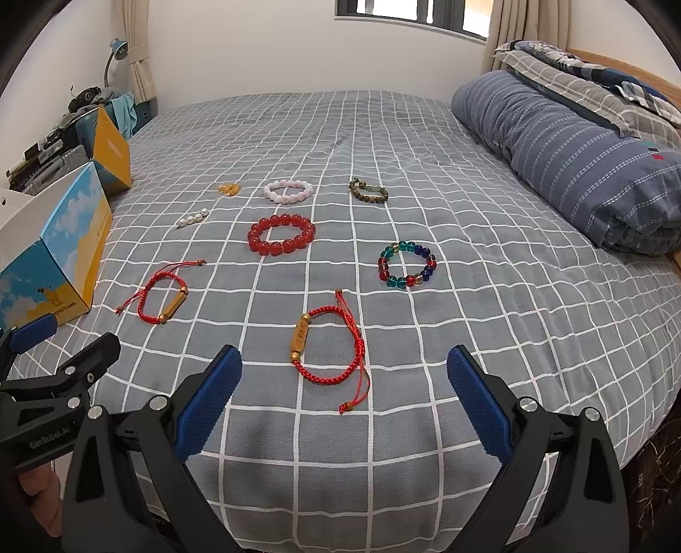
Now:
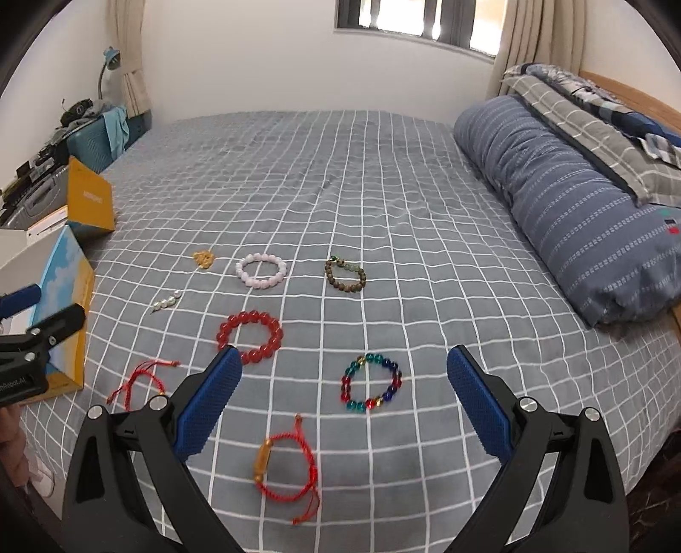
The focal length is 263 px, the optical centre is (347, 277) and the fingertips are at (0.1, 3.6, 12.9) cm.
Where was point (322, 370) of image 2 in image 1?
[357, 255]
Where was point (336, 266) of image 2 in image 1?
[359, 187]
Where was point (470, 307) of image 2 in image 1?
[486, 217]
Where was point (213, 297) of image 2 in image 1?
[242, 211]
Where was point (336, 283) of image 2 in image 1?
[362, 196]
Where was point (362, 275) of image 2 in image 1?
[384, 193]
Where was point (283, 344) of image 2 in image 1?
[316, 237]
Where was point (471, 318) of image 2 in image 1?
[488, 225]
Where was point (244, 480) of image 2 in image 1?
[277, 363]
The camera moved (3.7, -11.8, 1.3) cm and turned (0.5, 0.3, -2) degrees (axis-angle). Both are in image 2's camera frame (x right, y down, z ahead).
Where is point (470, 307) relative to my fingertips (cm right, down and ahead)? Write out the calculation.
Same point in image 1: (486, 217)
Lens distortion: too large to triangulate
Depth by eye ≈ 33.0 cm
Right of the camera ≈ 16.9 cm
Down from the camera ≈ 4.1 cm
From the fingertips = (right, down, depth) − fingertips = (16.9, 4.1, 33.0) − (0.1, 3.6, 12.9) = (16.8, 0.5, 20.1) cm
Between the fingers? no
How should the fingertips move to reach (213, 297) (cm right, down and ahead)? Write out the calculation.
Same point in image 1: (242, 211)
Lens distortion: too large to triangulate
Depth by eye ≈ 31.5 cm
Right of the camera ≈ -17.7 cm
Down from the camera ≈ 2.7 cm
From the fingertips = (right, down, depth) − fingertips = (-17.7, 2.7, 31.5) − (0.1, 3.6, 12.9) = (-17.8, -0.9, 18.6) cm
Between the fingers? no
